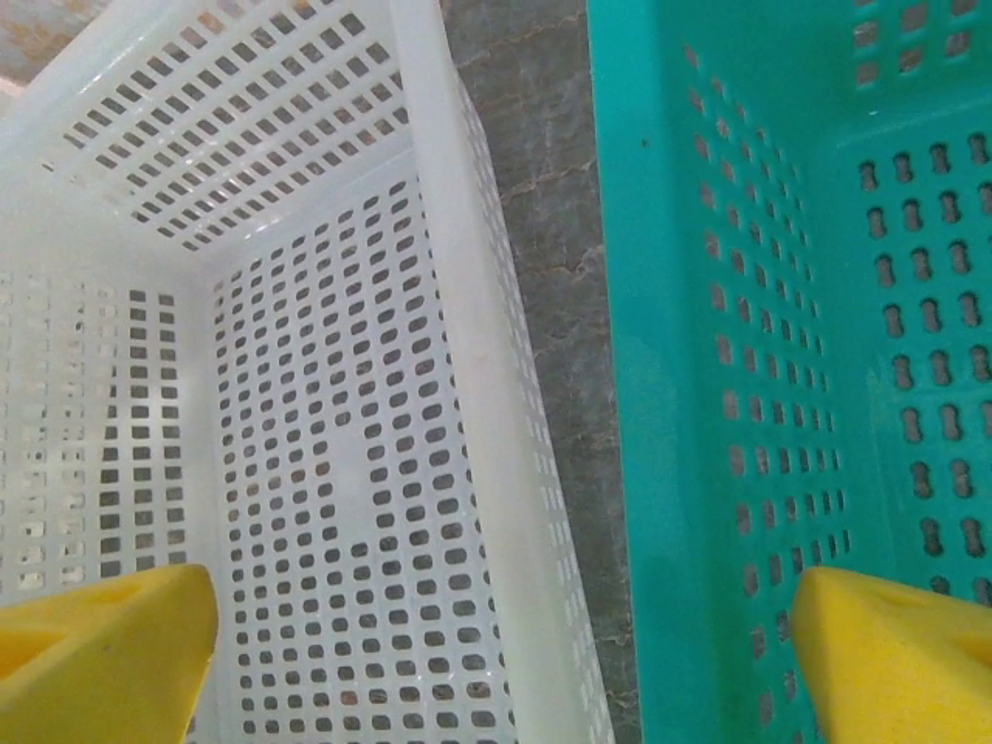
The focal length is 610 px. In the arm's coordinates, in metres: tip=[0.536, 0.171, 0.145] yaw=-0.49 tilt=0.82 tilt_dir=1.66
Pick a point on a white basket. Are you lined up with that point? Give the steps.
White basket: pixel (267, 383)
Spot straight below the gripper: (693, 541)
Offset right in the image: about -0.204 m
Offset up in the image: about 0.070 m
Image right, in the arm's axes = (cos(yaw), sin(yaw)) = (cos(-0.49), sin(-0.49)) = (0.882, -0.471)
Image up, in the arm's axes = (-sin(yaw), cos(yaw)) = (0.471, 0.882)
Move = offset right * image right + offset up * image up = -0.204 * (0.882, -0.471) + 0.070 * (0.471, 0.882) = (-0.147, 0.158) m
New position = tip + move = (0.536, 0.171) + (-0.147, 0.158) = (0.389, 0.329) m
Distance to move = sqrt((-0.147)^2 + 0.158^2) = 0.216 m
Lined up (within 0.02 m)? 0.216 >= 0.02, so no
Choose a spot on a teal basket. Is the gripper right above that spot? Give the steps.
Teal basket: pixel (797, 148)
Spot straight below the gripper: (693, 541)
Offset right in the image: about 0.043 m
Offset up in the image: about 0.118 m
Image right, in the arm's axes = (cos(yaw), sin(yaw)) = (cos(-0.49), sin(-0.49)) = (0.882, -0.471)
Image up, in the arm's axes = (-sin(yaw), cos(yaw)) = (0.471, 0.882)
Move = offset right * image right + offset up * image up = 0.043 * (0.882, -0.471) + 0.118 * (0.471, 0.882) = (0.094, 0.084) m
New position = tip + move = (0.536, 0.171) + (0.094, 0.084) = (0.630, 0.255) m
Distance to move = sqrt(0.094^2 + 0.084^2) = 0.126 m
Lined up (within 0.02 m)? 0.126 >= 0.02, so no
